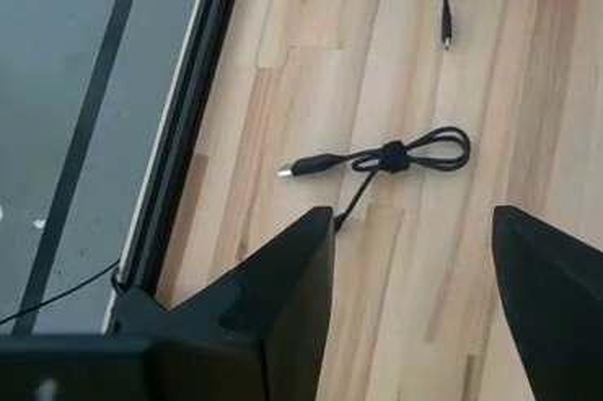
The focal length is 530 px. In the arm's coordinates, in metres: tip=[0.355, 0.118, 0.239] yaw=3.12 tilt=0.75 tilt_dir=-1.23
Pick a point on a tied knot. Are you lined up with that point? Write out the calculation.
Tied knot: at (395, 162)
Spot straight below the gripper: (513, 297)
Offset right in the picture ≈ -0.069 m
Offset up in the picture ≈ 0.090 m
Picture right, in the arm's axes = (cos(yaw), sin(yaw)) = (cos(3.12), sin(3.12)) = (-1.000, 0.022)
Picture up, in the arm's axes = (-sin(yaw), cos(yaw)) = (-0.022, -1.000)
Move = offset right × picture right + offset up × picture up = -0.069 × (-1.000, 0.022) + 0.090 × (-0.022, -1.000) = (0.067, -0.092) m
New position = tip + move = (0.355, 0.118) + (0.067, -0.092) = (0.422, 0.026) m
Distance to move = √(0.067² + (-0.092)²) = 0.114 m
Lined up (within 0.02 m)? 0.114 ≥ 0.02, so no
